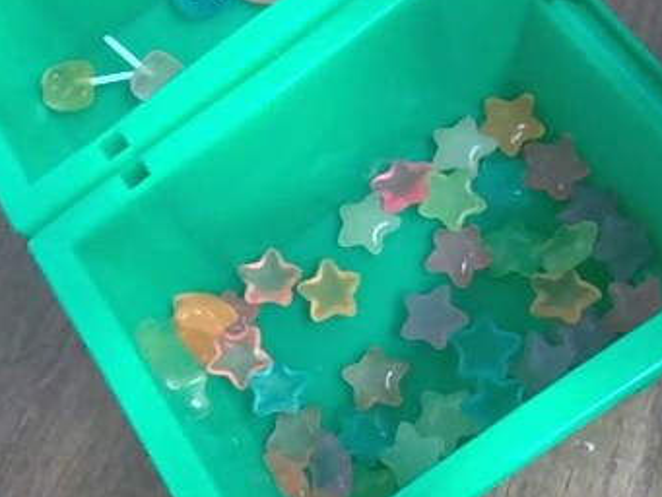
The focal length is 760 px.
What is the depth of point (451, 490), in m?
0.166
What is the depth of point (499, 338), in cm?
24.0
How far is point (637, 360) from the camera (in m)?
0.163
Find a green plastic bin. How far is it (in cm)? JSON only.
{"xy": [472, 16], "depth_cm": 21.7}
